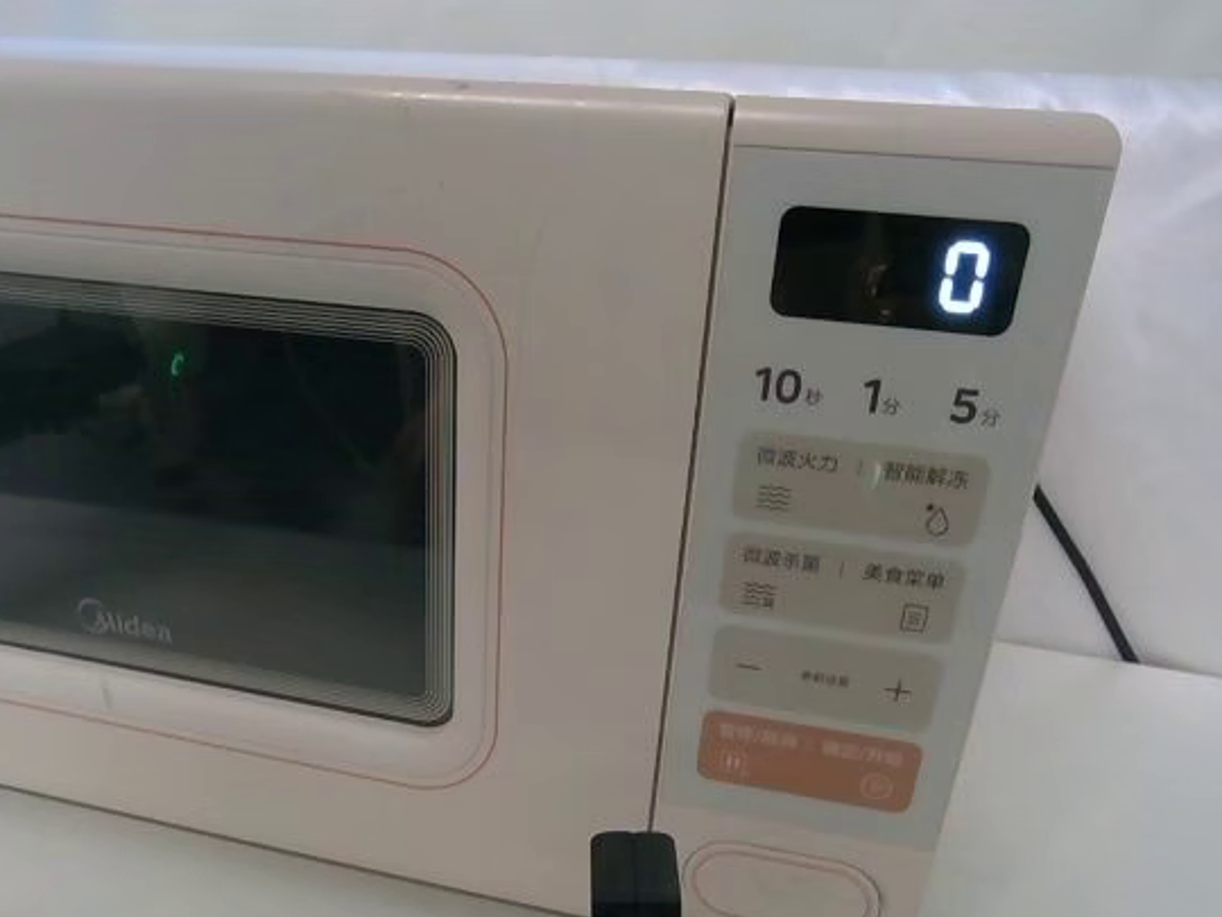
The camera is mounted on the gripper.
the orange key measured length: 5.8cm
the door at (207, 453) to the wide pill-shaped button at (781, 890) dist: 20.7cm
